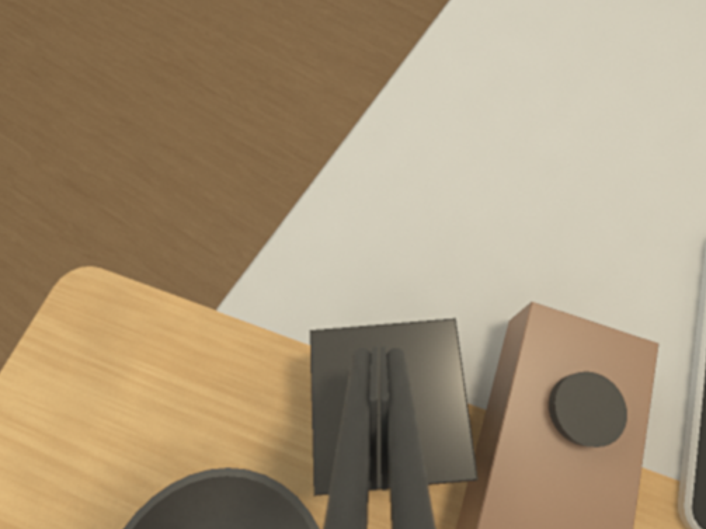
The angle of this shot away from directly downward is 18 degrees.
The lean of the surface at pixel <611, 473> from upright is 90 degrees.
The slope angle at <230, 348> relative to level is 0 degrees.
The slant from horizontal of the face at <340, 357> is 0 degrees.
